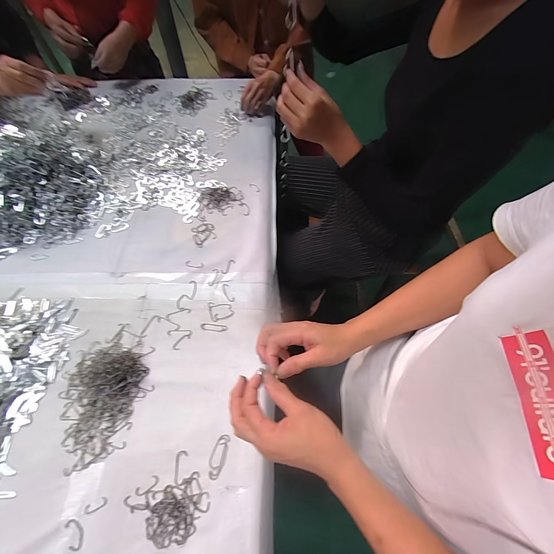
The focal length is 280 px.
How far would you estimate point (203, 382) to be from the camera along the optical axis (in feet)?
1.540

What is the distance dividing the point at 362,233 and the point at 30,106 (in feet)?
3.532

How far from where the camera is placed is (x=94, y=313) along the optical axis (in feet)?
1.762

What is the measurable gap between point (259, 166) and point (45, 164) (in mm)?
483

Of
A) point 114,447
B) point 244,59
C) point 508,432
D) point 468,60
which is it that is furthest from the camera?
point 244,59

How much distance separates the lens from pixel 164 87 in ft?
2.948

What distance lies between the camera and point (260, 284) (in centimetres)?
55.6

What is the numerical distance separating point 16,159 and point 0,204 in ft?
0.327

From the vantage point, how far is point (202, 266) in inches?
23.02

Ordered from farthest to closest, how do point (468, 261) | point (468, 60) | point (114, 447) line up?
point (114, 447) > point (468, 60) > point (468, 261)

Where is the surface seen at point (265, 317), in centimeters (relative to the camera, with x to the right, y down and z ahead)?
(-2.2, 7.7, 53.0)

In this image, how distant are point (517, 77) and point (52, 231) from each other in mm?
908

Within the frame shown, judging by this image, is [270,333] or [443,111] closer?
[270,333]

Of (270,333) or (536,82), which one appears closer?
(270,333)

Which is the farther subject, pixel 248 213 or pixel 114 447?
pixel 248 213

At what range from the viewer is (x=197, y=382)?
470 mm

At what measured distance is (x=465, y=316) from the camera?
0.744 feet

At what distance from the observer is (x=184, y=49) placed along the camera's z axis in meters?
2.087

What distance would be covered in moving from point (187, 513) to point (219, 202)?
58.1cm

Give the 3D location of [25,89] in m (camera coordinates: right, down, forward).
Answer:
(-0.578, -0.431, 0.634)

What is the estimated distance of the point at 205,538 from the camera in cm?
37.3

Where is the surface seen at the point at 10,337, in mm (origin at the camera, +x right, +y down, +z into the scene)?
(-481, 109, 499)

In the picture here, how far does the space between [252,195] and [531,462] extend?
63.2 centimetres
